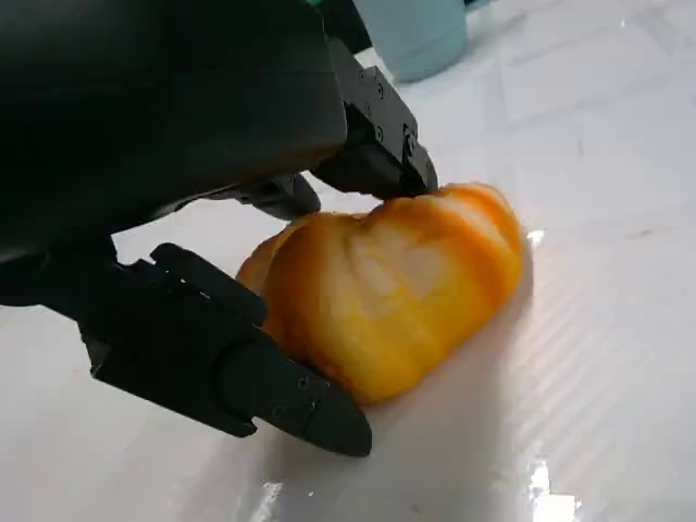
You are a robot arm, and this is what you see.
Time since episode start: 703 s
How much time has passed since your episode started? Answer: 703 seconds have passed since the episode started.
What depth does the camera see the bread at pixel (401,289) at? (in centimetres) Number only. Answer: 13
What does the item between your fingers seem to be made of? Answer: It seems to be made of baked dough, like a bread roll.
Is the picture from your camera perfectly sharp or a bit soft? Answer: A bit soft and blurry.
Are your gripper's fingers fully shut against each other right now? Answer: No, they are partly open, with an object between them.
